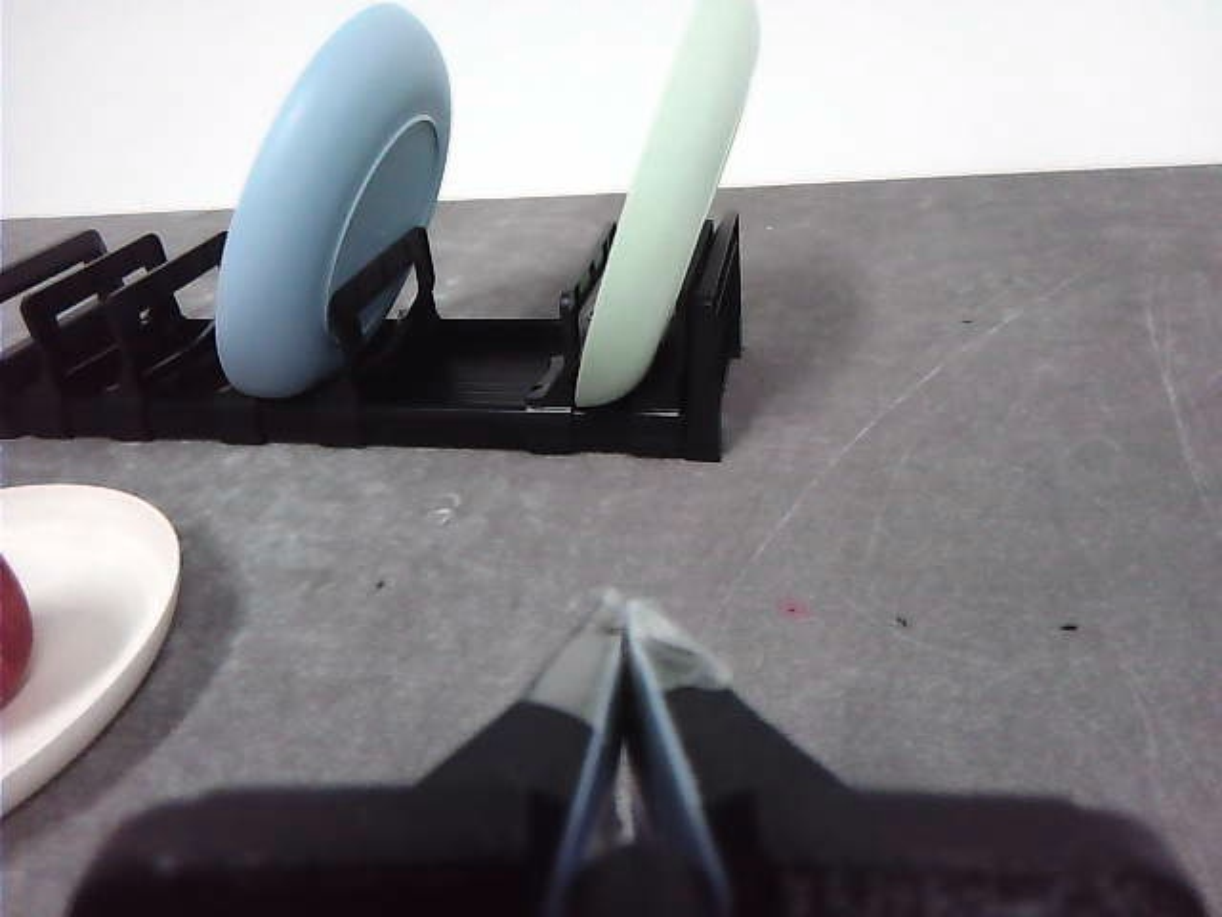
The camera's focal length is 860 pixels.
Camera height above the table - 217 mm.
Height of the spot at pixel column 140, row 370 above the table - 35 mm.
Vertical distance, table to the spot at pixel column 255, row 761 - 0 mm.
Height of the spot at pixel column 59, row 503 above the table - 25 mm.
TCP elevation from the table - 123 mm.
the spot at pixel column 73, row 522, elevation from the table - 19 mm.
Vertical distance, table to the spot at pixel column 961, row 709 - 0 mm.
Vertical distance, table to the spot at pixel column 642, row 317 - 83 mm.
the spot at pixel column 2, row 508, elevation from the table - 25 mm.
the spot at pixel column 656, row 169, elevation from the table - 138 mm.
